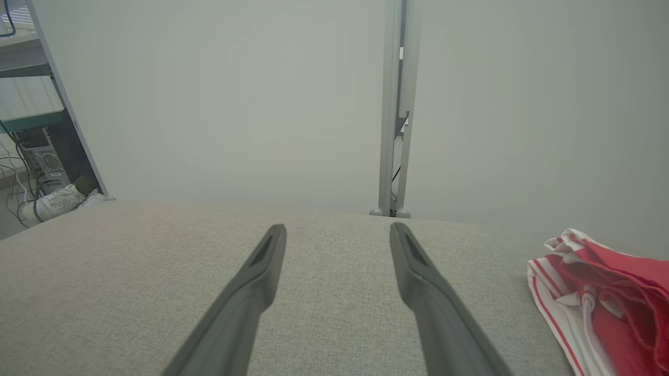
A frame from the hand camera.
The distance between the lens and the surface at 406,321 is 0.23 metres.
As the crow flies, the surface at 406,321 to the surface at 558,263 is 0.16 metres.
Looking at the surface at 115,52 and the surface at 103,336, the one further back is the surface at 115,52.
